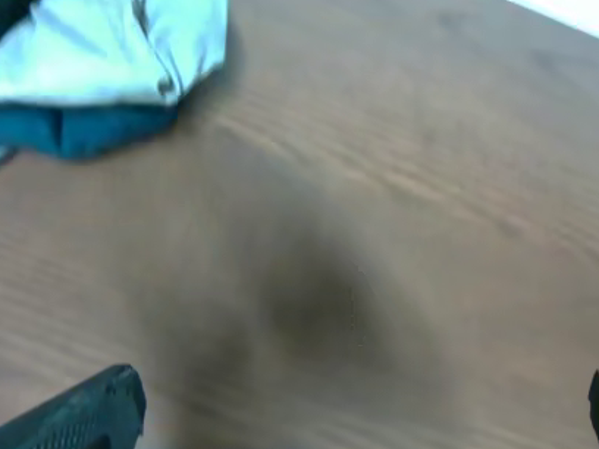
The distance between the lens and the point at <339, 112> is 38.2 cm.
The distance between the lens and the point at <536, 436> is 26.8 cm.
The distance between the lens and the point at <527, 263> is 33.5 cm.
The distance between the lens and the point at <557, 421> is 27.5 cm.
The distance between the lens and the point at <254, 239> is 30.8 cm.
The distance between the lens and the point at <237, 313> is 28.0 cm.
